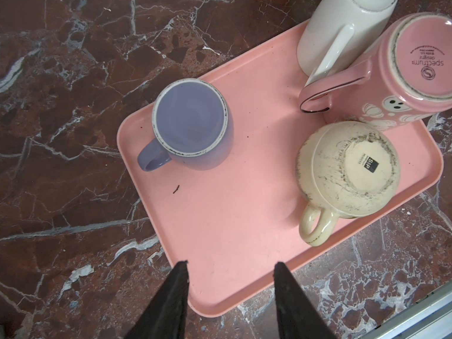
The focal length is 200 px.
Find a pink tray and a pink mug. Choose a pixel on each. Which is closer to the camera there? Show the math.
Pink tray: at (226, 223), depth: about 26.7 cm
Pink mug: at (413, 76), depth: about 17.0 cm
Compare the depths: 17.0 < 26.7
Closer: pink mug
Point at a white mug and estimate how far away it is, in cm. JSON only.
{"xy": [354, 10], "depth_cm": 19.1}
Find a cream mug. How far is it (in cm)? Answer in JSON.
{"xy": [348, 164], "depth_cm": 18.7}
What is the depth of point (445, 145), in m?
0.284
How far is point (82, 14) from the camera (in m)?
0.299
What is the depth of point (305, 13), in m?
0.302
